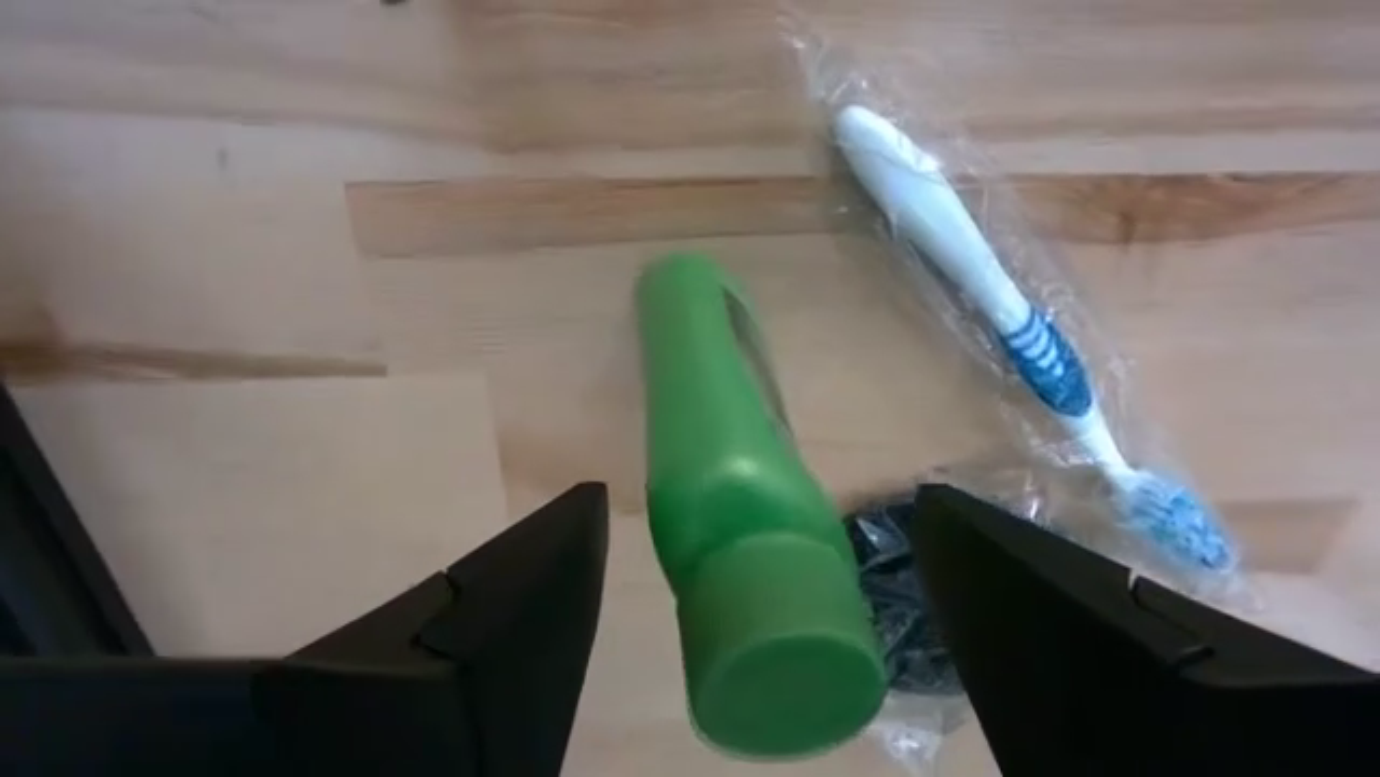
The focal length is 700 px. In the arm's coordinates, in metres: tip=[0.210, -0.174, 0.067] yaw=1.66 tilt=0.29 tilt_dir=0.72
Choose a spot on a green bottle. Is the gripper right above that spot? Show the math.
Green bottle: at (755, 553)
Going straight down, the gripper lands at: (758, 515)
Error right in the image ≈ -0.007 m
Error up in the image ≈ 0.020 m, ignoring height (the point only appears below the landing spot because of the viewpoint)
Image right, in the arm's axes = (cos(yaw), sin(yaw)) = (cos(1.66), sin(1.66)) = (-0.089, 0.996)
Image up, in the arm's axes = (-sin(yaw), cos(yaw)) = (-0.996, -0.089)
Move = error right × image right + error up × image up = -0.007 × (-0.089, 0.996) + 0.020 × (-0.996, -0.089) = (-0.019, -0.009) m
Target = tip + move = (0.210, -0.174) + (-0.019, -0.009) = (0.191, -0.183) m
Length of the move = √((-0.019)² + (-0.009)²) = 0.021 m
Lined up (within 0.02 m)? 0.021 ≥ 0.02, so no
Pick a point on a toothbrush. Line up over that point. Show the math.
Toothbrush: at (1161, 508)
Going straight down, the gripper lands at: (758, 515)
Error right in the image ≈ 0.116 m
Error up in the image ≈ -0.048 m
Image right, in the arm's axes = (cos(yaw), sin(yaw)) = (cos(1.66), sin(1.66)) = (-0.089, 0.996)
Image up, in the arm's axes = (-sin(yaw), cos(yaw)) = (-0.996, -0.089)
Move = error right × image right + error up × image up = 0.116 × (-0.089, 0.996) + (-0.048) × (-0.996, -0.089) = (0.037, 0.120) m
Target = tip + move = (0.210, -0.174) + (0.037, 0.120) = (0.247, -0.054) m
Length of the move = √(0.037² + 0.120²) = 0.126 m
Lined up already (within 0.02 m)? 0.126 ≥ 0.02, so no
